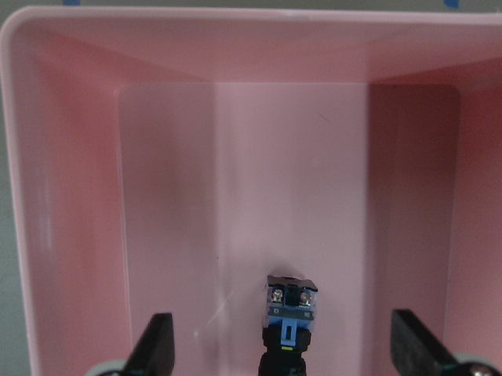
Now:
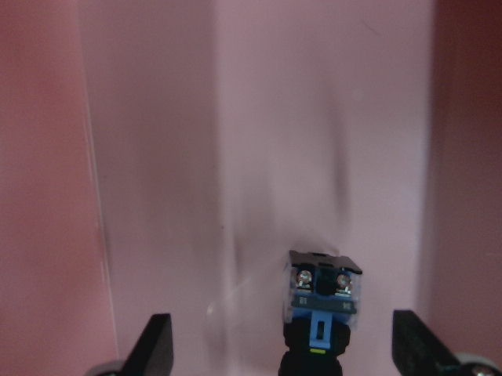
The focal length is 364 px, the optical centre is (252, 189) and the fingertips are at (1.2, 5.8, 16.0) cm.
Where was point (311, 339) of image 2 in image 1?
[281, 339]
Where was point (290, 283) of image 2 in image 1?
[267, 299]
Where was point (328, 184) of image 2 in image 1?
[296, 227]
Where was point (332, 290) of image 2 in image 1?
[297, 303]
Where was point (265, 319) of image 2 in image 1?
[248, 330]
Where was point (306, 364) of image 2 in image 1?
[279, 362]
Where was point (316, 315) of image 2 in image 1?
[285, 321]
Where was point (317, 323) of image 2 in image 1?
[286, 327]
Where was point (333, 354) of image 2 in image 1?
[298, 350]
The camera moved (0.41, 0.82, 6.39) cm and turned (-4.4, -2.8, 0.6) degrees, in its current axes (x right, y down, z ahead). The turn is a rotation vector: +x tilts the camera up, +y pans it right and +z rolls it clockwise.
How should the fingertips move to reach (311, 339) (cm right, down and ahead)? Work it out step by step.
In image 1: (281, 339)
Lens distortion: small
Corrected for the turn = (281, 339) rotated by (4.4, 2.8, -0.6) degrees = (299, 308)
Shift in y = 308 - 339 = -31 px
Pixels from centre = 308 - 189 = 119 px
Depth = (focal length × move down - pixels from centre × move ahead) / shift = (364 × 0.82 - 119 × 6.39) / (-31) = (298.48 - 760.41) / (-31) = -461.93 / (-31) = 14.9 cm
Right of the camera = (x - centre x) × depth / focal length = (311 - 252) × 14.9 / 364 = 2.4 cm
Down from the camera = (y - centre y) × depth / focal length = (339 - 189) × 14.9 / 364 = 6.1 cm
Offset = (right, down, depth) - fingertips = (2.4, 6.1, 14.9) - (1.2, 5.8, 16.0) = (1.2, 0.3, -1.1) cm
Would closing now pinch that exact spot? yes
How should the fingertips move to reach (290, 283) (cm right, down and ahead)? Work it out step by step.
In image 1: (267, 299)
Lens distortion: small, but the shift is too small to rely on once the turn is undone
Depth by eye ≈ 15.3 cm
Right of the camera = (x - centre x) × depth / focal length = (290 - 252) × 15.3 / 364 = 1.6 cm
Down from the camera = (y - centre y) × depth / focal length = (283 - 189) × 15.3 / 364 = 4.0 cm
Offset = (right, down, depth) - fingertips = (1.6, 4.0, 15.3) - (1.2, 5.8, 16.0) = (0.4, -1.8, -0.7) cm
Would closing now pinch that exact spot? no
